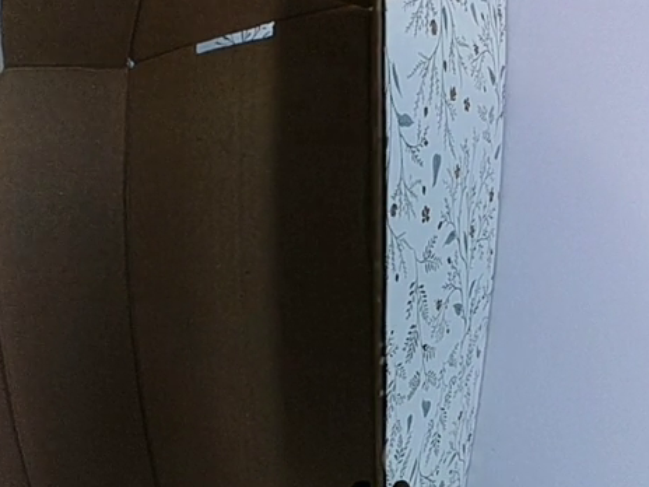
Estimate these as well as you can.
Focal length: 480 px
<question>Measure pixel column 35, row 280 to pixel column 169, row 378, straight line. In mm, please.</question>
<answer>68 millimeters</answer>
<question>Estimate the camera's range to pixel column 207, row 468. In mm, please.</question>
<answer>167 millimeters</answer>
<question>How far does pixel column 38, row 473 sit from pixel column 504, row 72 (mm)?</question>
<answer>631 millimeters</answer>
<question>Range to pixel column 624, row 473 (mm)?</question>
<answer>537 millimeters</answer>
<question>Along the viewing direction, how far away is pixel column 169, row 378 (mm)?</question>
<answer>177 millimeters</answer>
